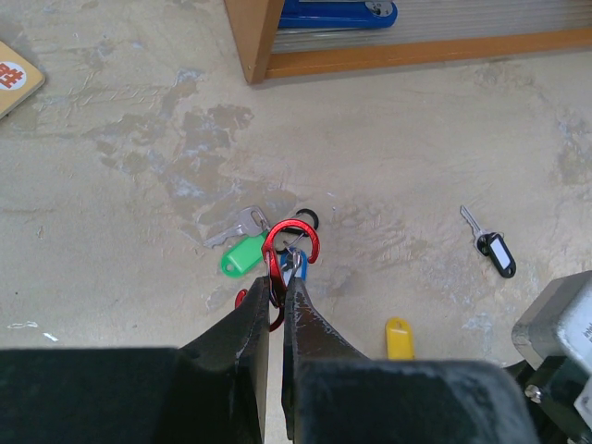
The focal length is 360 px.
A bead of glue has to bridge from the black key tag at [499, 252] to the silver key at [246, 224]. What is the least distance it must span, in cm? 20.7cm
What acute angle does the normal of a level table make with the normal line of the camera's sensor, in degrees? 18 deg
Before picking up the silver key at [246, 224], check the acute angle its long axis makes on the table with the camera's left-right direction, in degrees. 29 deg
